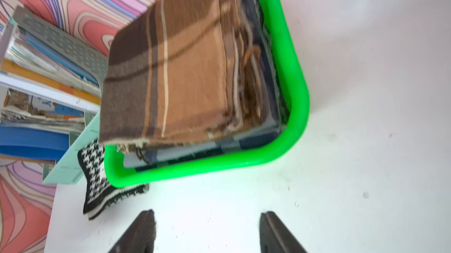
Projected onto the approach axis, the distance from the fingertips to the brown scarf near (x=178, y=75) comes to 17.1 cm.
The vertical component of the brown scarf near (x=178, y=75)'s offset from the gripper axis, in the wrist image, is 3.0 cm up.
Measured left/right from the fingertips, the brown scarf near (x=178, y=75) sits 4.5 cm to the left.
